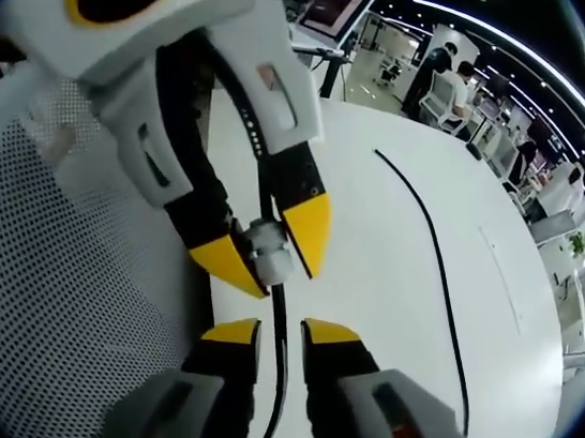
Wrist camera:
Pixel (311, 300) — depth? Answer: It's 23.1 cm away.
Depth of pixel (402, 214) from the viewer? Answer: Pixel (402, 214) sits about 35.5 cm away.
What's the z-distance of pixel (120, 122) from the camera? Answer: Close to 6.0 cm.
i need the depth for pixel (359, 198) Answer: Maybe 34.8 cm.
How much distance separates the camera from pixel (461, 109)? Answer: 186.5 cm, roughly.
How far away from the viewer does pixel (330, 107) sit? Answer: Depth: 53.8 cm.
Is the separation between pixel (272, 273) and the camera under 20 cm? (Y/N) Answer: Y
